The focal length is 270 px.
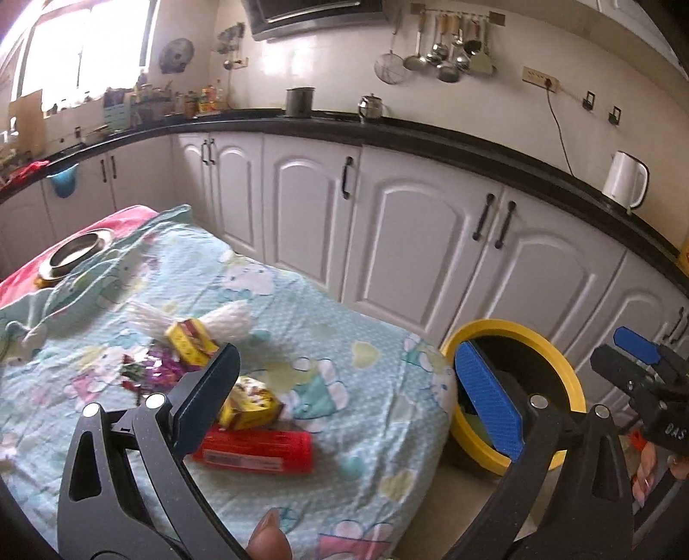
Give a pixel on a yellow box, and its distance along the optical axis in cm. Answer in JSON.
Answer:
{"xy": [189, 342], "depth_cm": 19.2}

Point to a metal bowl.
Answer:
[77, 254]

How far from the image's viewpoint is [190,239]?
1.306 feet

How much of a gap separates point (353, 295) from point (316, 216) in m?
0.31

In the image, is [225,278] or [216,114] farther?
[216,114]

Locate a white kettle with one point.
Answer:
[624,181]

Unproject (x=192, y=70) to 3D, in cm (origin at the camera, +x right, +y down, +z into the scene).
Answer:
(-117.2, -157.0, 133.1)

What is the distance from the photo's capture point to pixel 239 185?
101.6 centimetres

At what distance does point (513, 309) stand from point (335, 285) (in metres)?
0.61

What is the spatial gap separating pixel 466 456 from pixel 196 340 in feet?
1.02

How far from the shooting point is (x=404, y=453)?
0.573 feet

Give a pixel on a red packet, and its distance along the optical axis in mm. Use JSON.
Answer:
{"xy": [258, 446], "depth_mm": 148}

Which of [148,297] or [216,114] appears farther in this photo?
[216,114]

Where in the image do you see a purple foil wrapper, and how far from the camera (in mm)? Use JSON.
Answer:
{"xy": [150, 366], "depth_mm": 153}

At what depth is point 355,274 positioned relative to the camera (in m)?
0.89

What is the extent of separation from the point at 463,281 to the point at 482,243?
0.13m

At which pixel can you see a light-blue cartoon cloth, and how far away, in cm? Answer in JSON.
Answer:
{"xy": [336, 344], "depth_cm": 27.2}

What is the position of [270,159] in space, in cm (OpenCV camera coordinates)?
(-26.4, -41.2, 86.4)

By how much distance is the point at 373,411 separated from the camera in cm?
20.9

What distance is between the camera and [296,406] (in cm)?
20.6

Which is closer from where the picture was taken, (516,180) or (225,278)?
(225,278)

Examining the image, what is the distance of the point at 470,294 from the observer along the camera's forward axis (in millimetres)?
695

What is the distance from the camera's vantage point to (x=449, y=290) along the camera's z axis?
730 millimetres
